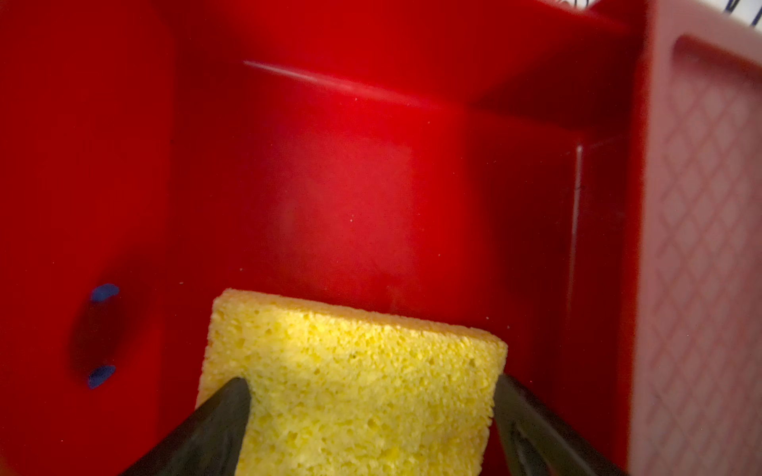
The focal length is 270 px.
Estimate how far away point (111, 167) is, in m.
0.078
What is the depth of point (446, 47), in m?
0.091
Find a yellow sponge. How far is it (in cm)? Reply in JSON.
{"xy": [374, 389], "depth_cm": 9.6}
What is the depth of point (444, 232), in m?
0.121
